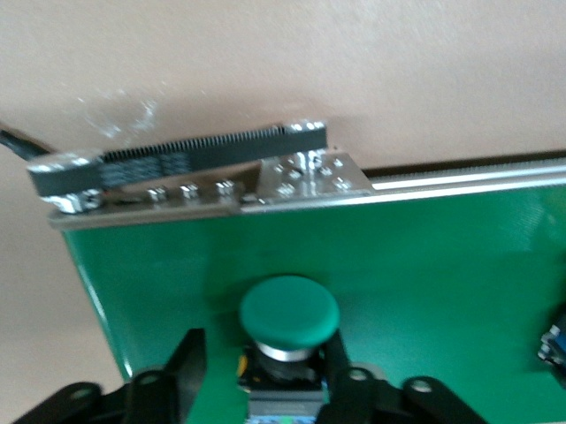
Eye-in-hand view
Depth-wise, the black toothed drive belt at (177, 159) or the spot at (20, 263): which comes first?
The black toothed drive belt at (177, 159) is in front.
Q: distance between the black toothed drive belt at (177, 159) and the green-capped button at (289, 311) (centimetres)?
Estimated: 7.9 cm.
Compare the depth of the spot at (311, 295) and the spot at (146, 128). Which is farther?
That would be the spot at (146, 128).
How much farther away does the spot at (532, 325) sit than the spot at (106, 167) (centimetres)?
The spot at (532, 325) sits 3.3 cm further back.
